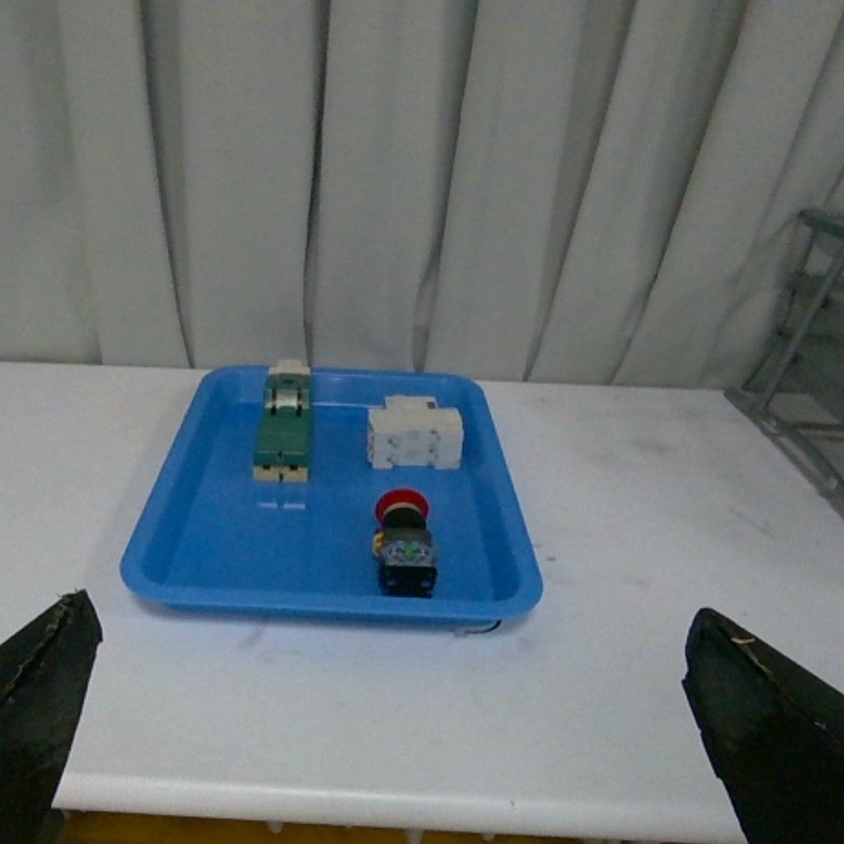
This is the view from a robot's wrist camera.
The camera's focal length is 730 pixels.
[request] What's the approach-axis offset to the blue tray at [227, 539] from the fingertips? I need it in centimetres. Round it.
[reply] approx. 35 centimetres
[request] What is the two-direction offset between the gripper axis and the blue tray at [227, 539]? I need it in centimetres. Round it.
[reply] left by 7 centimetres and down by 25 centimetres
